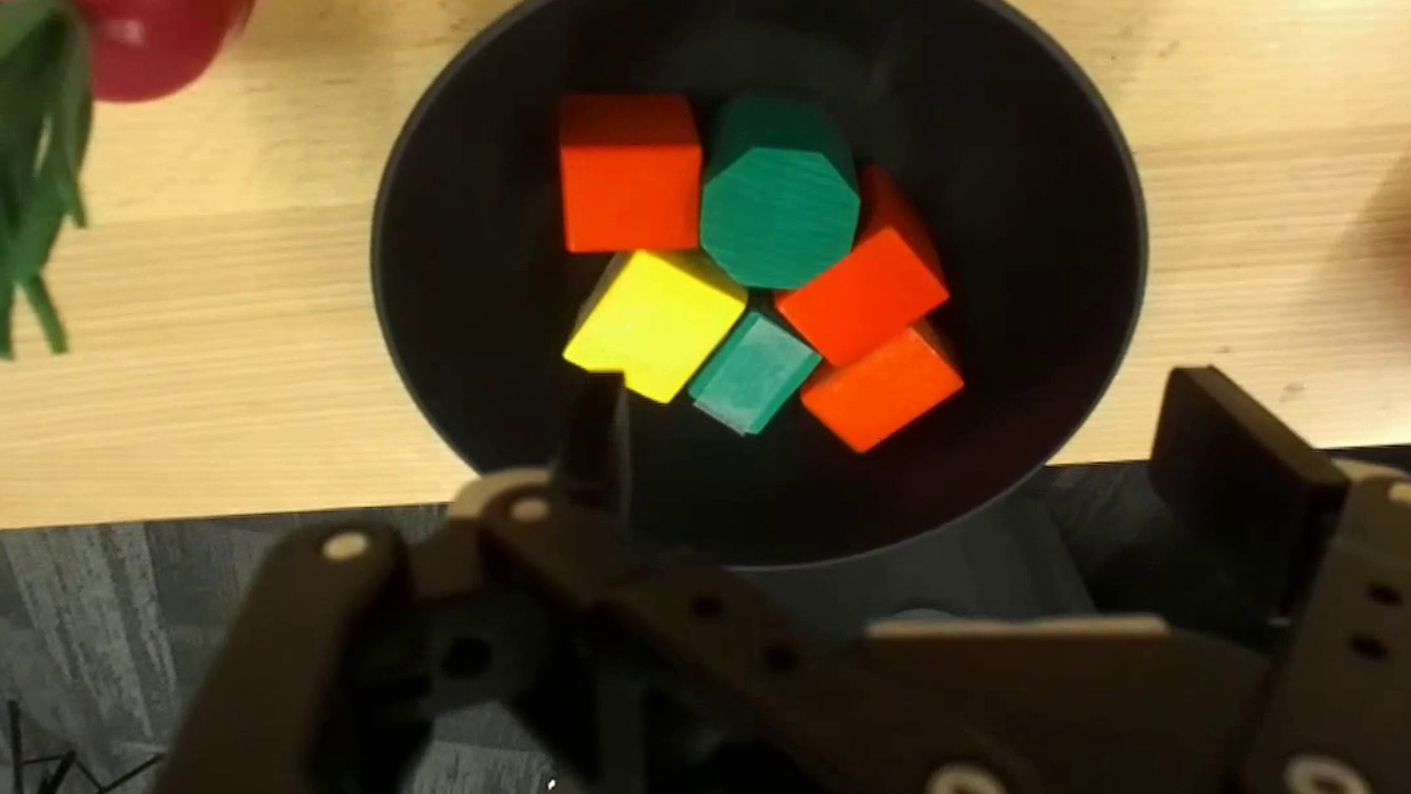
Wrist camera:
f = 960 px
Q1. Looking at this image, is the big green block at <781, 216> too wide for a gripper whose fingers open to 8 cm? (yes/no)
A1. No.

Q2. Considering the location of the yellow block at <657, 320>, what displacement along the camera's left/right, up/down and forward/back would the big green block at <781, 216> need to reach it?
A2. Left 3.1 cm, down 2.3 cm, forward 2.3 cm.

